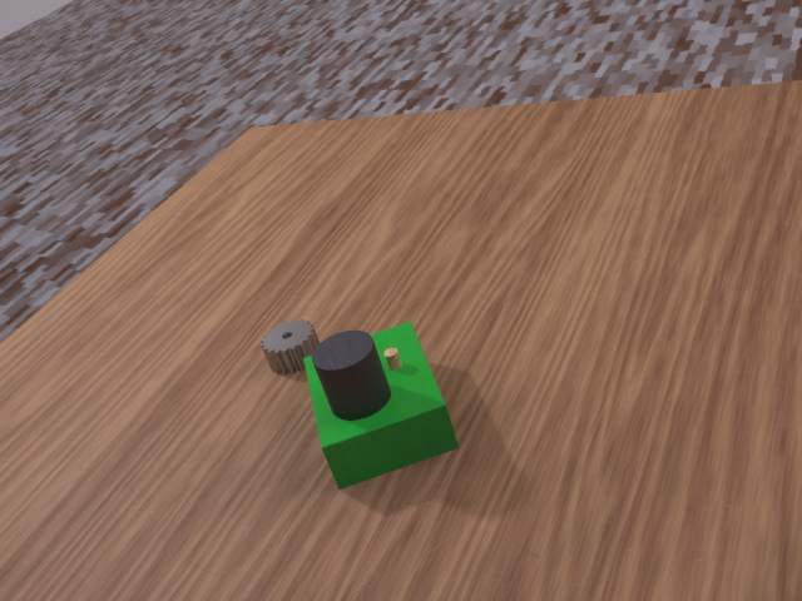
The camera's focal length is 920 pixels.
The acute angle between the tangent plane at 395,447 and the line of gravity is 0 deg.
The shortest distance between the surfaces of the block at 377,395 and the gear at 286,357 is 3.3 cm.
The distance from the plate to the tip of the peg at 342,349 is 3.4 cm.
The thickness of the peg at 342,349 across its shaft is 3.4 cm.
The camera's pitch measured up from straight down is 59 deg.
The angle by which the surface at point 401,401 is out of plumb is 90 deg.
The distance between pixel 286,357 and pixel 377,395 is 11.8 cm.
